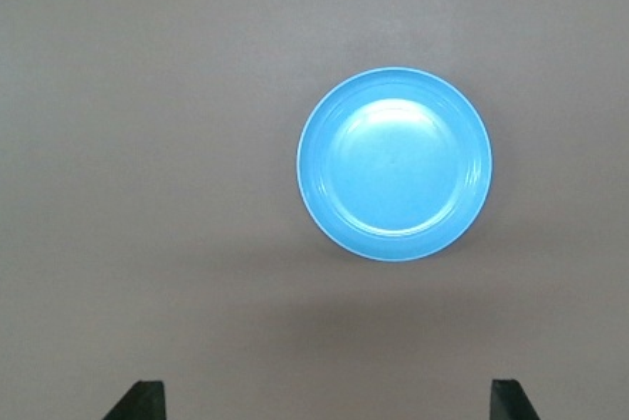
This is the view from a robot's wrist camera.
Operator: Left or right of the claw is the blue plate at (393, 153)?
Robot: To center on the blue plate at (393, 153), the arm must translate right.
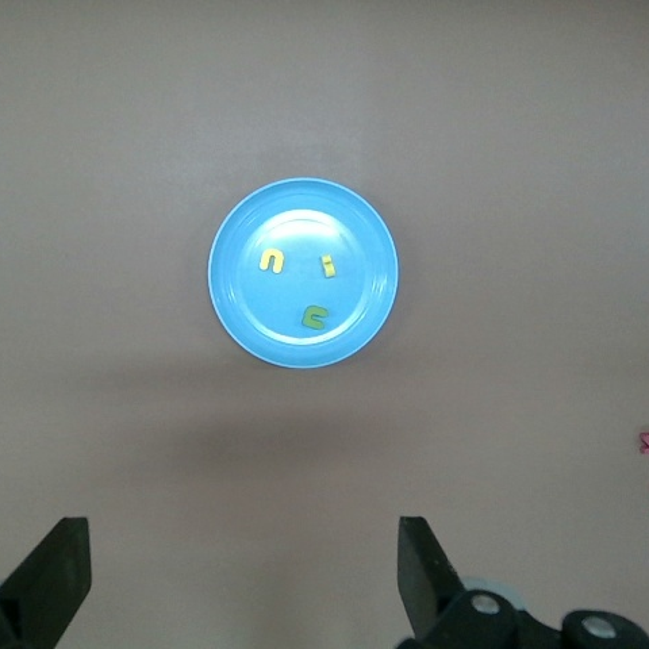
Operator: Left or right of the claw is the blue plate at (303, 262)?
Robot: To center on the blue plate at (303, 262), the arm must translate right.
